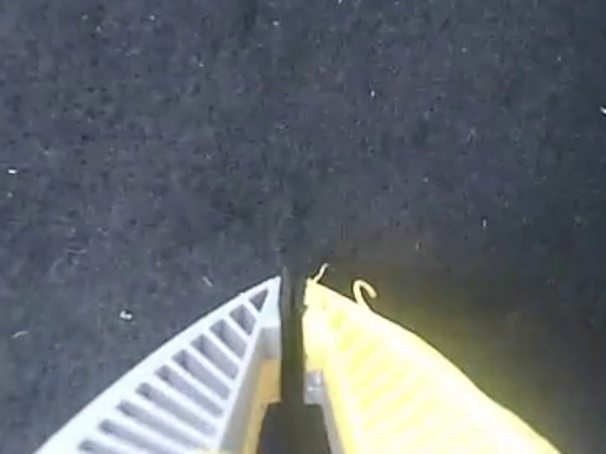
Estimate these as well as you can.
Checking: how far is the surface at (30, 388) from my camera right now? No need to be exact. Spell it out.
Fourteen centimetres

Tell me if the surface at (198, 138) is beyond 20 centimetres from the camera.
No

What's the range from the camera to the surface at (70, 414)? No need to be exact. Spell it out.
Fourteen centimetres

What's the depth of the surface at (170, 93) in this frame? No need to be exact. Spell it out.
Fourteen centimetres

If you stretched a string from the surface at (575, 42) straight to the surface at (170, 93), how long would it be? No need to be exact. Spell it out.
Seven centimetres

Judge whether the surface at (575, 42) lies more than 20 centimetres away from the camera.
No

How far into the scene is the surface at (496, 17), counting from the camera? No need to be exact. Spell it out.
Fourteen centimetres

